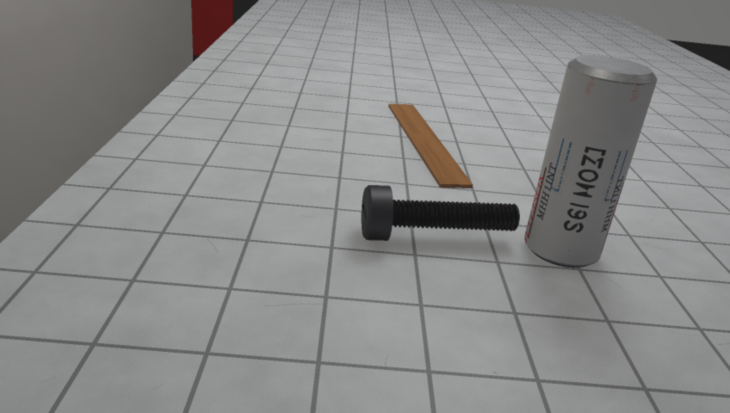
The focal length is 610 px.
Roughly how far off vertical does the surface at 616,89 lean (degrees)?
0°
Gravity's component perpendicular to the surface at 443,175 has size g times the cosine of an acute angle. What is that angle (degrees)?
0°
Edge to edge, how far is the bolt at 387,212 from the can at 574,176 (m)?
0.008 m
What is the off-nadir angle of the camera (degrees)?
63°
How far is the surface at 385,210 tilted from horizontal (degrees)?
57°
